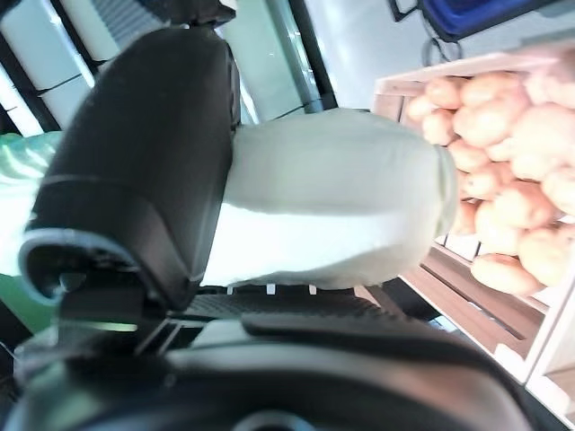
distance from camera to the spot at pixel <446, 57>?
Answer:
56.6 cm.
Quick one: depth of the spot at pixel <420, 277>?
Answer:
53.9 cm.
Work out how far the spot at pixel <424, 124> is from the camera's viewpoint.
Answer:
55.6 cm.
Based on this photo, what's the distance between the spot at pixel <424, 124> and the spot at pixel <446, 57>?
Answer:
15.5 cm.
